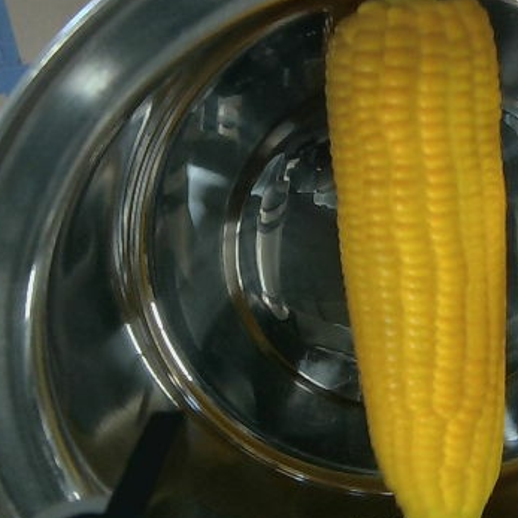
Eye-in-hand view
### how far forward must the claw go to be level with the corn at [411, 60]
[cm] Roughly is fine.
2

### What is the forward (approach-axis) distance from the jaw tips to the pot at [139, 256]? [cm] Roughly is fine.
6

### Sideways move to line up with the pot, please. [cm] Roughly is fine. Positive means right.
-7

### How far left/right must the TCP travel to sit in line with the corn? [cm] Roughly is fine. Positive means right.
1

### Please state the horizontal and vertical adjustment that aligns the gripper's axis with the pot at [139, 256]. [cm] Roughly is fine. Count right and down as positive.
-7, -3

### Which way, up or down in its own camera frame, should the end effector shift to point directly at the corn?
up

